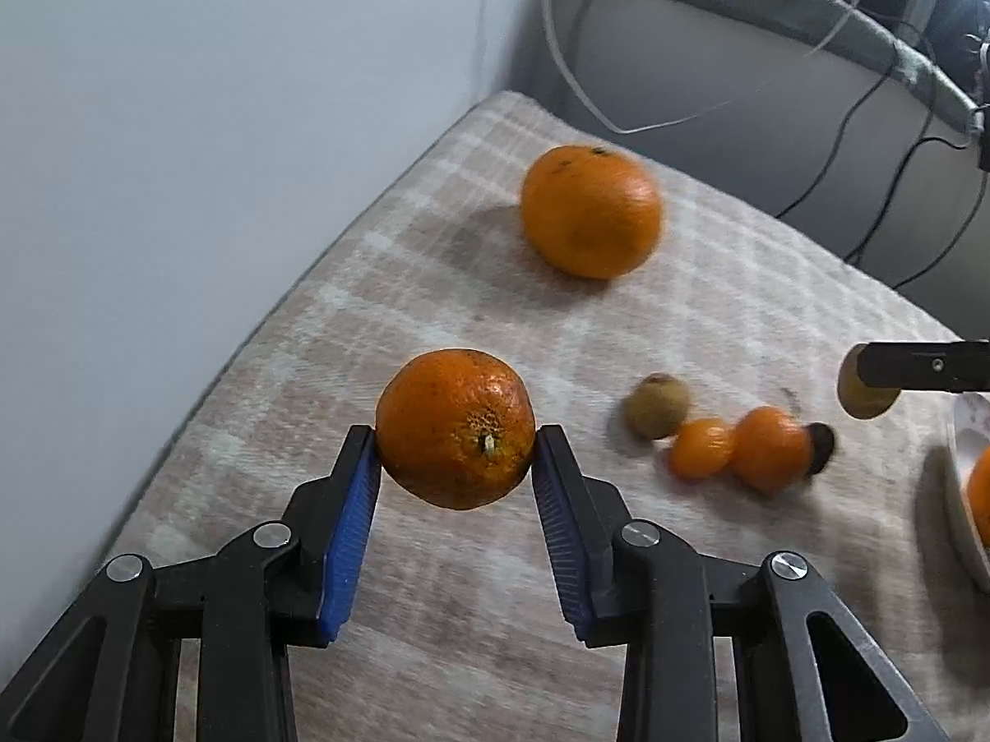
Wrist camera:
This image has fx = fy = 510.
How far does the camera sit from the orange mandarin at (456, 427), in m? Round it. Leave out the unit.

0.10

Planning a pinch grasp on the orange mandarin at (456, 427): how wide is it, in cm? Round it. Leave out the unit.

4

